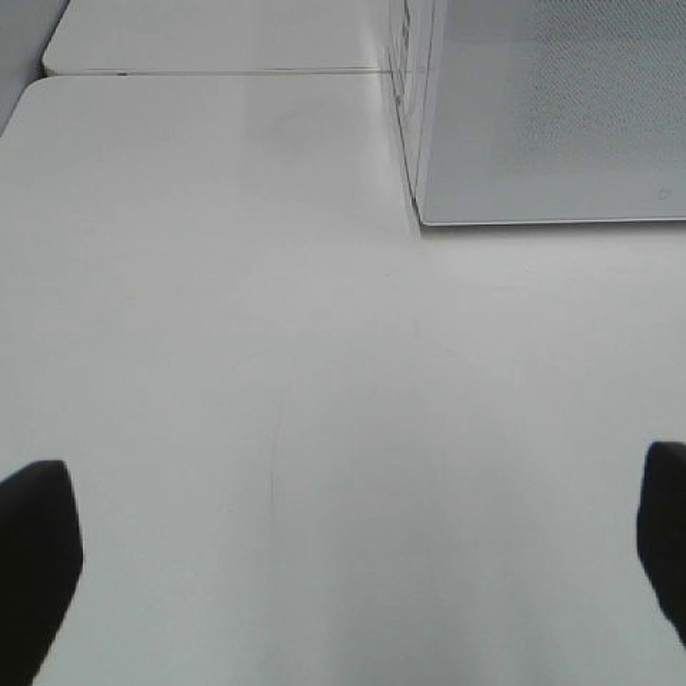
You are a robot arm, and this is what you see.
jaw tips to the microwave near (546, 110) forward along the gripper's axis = 37cm
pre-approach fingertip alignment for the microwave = 13cm right / 3cm up
